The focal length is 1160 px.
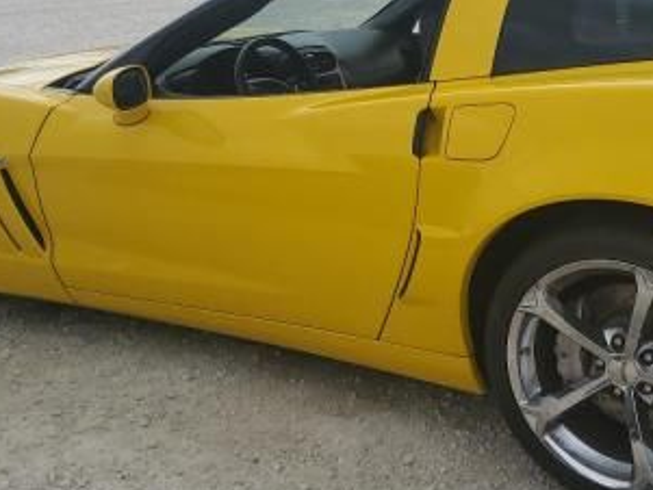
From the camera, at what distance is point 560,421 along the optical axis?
2.73 m

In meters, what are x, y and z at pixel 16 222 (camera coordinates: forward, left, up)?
(3.81, 0.98, 0.07)

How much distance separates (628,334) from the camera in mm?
2543

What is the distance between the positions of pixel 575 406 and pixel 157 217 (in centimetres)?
135

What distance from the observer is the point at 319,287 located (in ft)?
10.1

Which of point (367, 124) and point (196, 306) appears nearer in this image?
point (367, 124)

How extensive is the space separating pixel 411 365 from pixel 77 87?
1481 mm

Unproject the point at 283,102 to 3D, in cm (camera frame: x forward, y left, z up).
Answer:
(310, 11, 38)

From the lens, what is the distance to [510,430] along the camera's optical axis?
287cm

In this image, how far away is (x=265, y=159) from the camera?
3.08 m

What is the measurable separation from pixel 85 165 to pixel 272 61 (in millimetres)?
633

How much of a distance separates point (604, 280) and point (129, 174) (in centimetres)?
147

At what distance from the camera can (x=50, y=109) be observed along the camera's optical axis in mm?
3668

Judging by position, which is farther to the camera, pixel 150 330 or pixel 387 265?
pixel 150 330

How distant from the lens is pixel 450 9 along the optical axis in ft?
9.36

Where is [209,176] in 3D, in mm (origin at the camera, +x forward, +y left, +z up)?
(3212, 316, 188)

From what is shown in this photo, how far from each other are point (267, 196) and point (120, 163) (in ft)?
1.86

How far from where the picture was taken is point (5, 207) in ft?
12.5

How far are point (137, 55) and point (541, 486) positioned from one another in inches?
68.0

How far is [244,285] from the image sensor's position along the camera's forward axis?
128 inches
